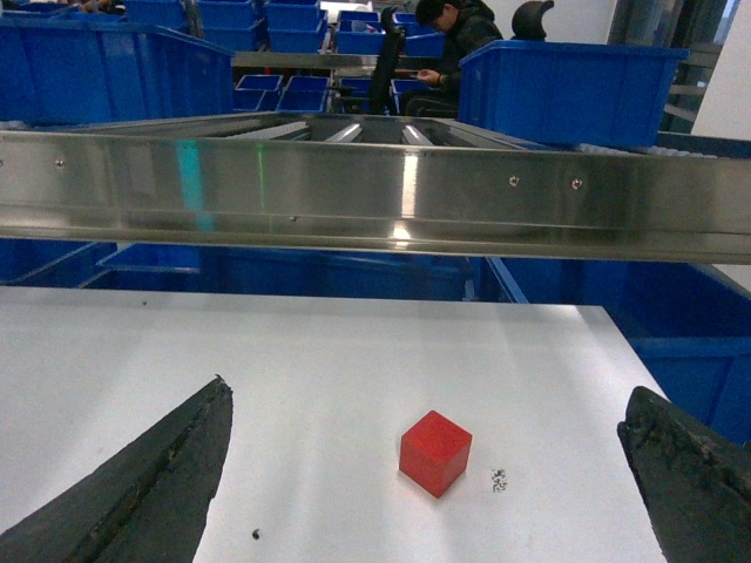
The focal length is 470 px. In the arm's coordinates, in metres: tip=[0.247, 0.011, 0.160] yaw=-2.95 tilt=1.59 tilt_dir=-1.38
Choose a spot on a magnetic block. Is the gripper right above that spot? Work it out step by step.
Magnetic block: pixel (434, 453)
Spot straight below the gripper: below the picture
Gap right in the picture ≈ 0.026 m
Gap up in the picture ≈ 0.141 m
Picture right, in the arm's axes = (cos(yaw), sin(yaw)) = (cos(-2.95), sin(-2.95)) = (-0.982, -0.190)
Picture up, in the arm's axes = (-sin(yaw), cos(yaw)) = (0.190, -0.982)
Move = gap right * picture right + gap up * picture up = 0.026 * (-0.982, -0.190) + 0.141 * (0.190, -0.982) = (0.001, -0.143) m
Target = tip + move = (0.247, 0.011) + (0.001, -0.143) = (0.248, -0.132) m
Distance to move = sqrt(0.001^2 + (-0.143)^2) = 0.143 m
Lined up (within 0.02 m)? 0.143 >= 0.02, so no
